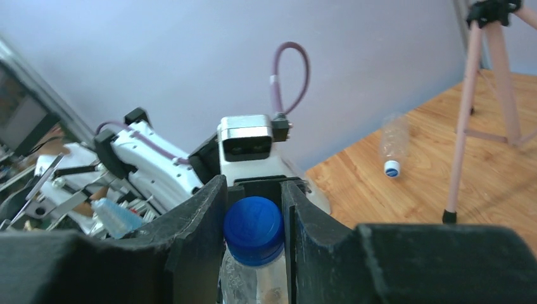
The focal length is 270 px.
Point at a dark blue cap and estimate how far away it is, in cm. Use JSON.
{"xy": [254, 234], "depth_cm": 11.8}
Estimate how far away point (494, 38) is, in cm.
37.9
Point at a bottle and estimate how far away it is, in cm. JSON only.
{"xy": [394, 139], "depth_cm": 62.6}
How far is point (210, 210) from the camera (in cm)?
10.6
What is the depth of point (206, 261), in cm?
10.0
